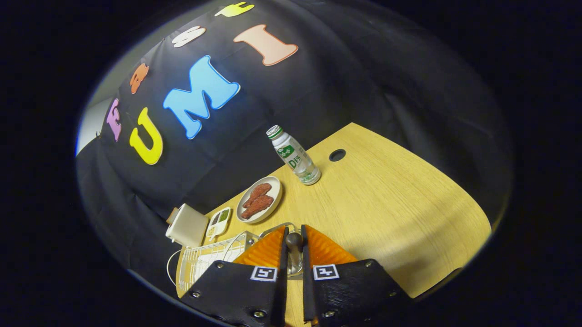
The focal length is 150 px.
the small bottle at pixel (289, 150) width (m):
0.055
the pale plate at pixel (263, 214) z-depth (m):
0.375
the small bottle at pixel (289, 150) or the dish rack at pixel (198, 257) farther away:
dish rack
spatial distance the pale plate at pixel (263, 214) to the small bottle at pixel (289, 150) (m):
0.203
